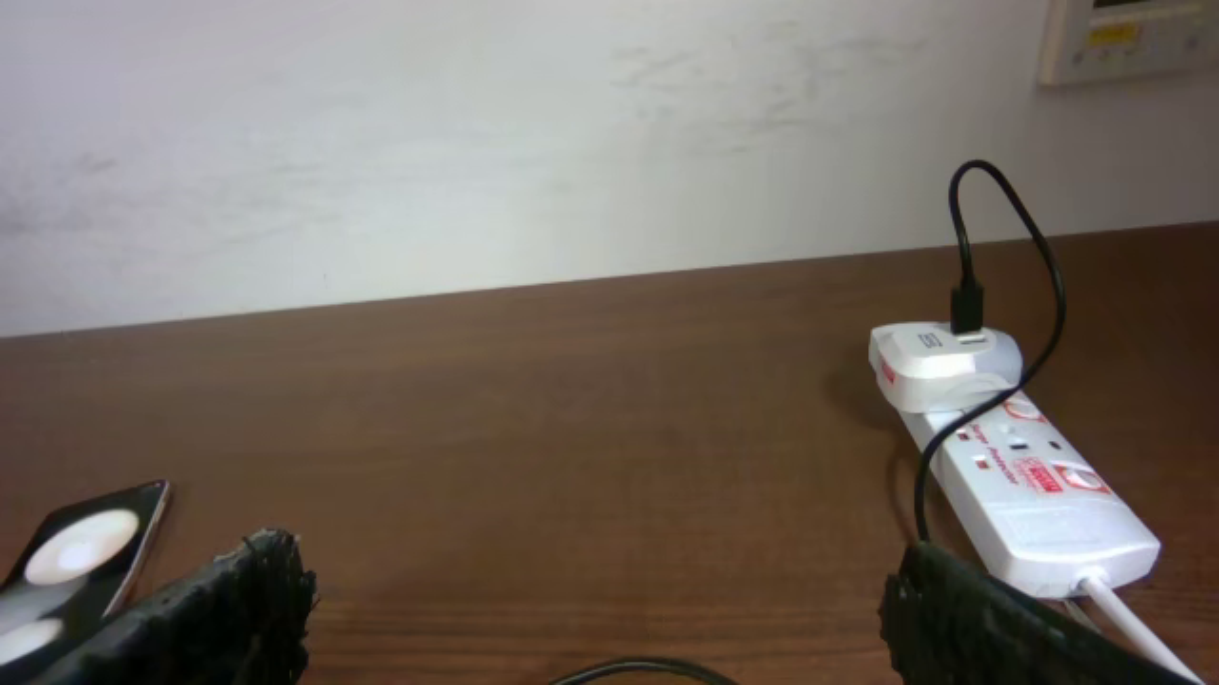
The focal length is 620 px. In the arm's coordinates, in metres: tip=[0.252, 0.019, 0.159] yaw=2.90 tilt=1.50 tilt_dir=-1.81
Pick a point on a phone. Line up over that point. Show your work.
Phone: pixel (69, 583)
Spot straight below the gripper: below the picture
Gap right in the picture ≈ -0.319 m
Gap up in the picture ≈ 0.163 m
Picture right, in the arm's axes = (cos(yaw), sin(yaw)) = (cos(2.90), sin(2.90)) = (-0.971, 0.239)
Picture up, in the arm's axes = (-sin(yaw), cos(yaw)) = (-0.239, -0.971)
Move = gap right × picture right + gap up × picture up = -0.319 × (-0.971, 0.239) + 0.163 × (-0.239, -0.971) = (0.271, -0.235) m
Goal = tip + move = (0.252, 0.019) + (0.271, -0.235) = (0.523, -0.216) m
Length of the move = √(0.271² + (-0.235)²) = 0.359 m
Already lined up (within 0.02 m)? 0.359 ≥ 0.02, so no
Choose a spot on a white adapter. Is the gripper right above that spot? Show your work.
White adapter: pixel (941, 370)
Spot straight below the gripper: below the picture
Gap right in the picture ≈ 0.166 m
Gap up in the picture ≈ 0.216 m
Picture right, in the arm's axes = (cos(yaw), sin(yaw)) = (cos(2.90), sin(2.90)) = (-0.971, 0.239)
Picture up, in the arm's axes = (-sin(yaw), cos(yaw)) = (-0.239, -0.971)
Move = gap right × picture right + gap up × picture up = 0.166 × (-0.971, 0.239) + 0.216 × (-0.239, -0.971) = (-0.213, -0.170) m
Goal = tip + move = (0.252, 0.019) + (-0.213, -0.170) = (0.039, -0.151) m
Length of the move = √((-0.213)² + (-0.170)²) = 0.273 m
Lined up (within 0.02 m)? 0.273 ≥ 0.02, so no
